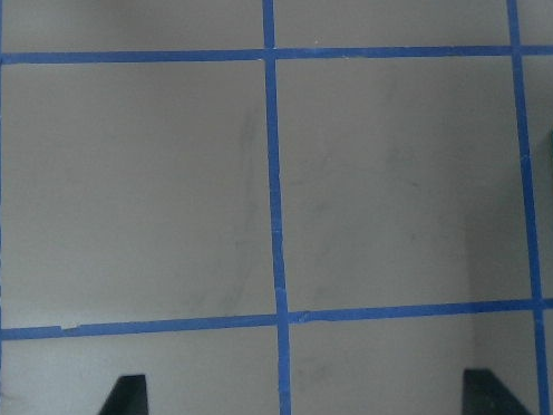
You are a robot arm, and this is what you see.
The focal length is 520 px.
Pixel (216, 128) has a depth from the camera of 46.3cm.
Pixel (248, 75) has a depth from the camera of 46.8cm.
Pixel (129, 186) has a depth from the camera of 45.4cm.
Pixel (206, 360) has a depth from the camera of 45.5cm.
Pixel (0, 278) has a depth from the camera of 44.1cm.
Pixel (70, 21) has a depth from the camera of 45.4cm.
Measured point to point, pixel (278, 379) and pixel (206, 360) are 6.5cm apart.
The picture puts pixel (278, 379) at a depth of 46.1cm.
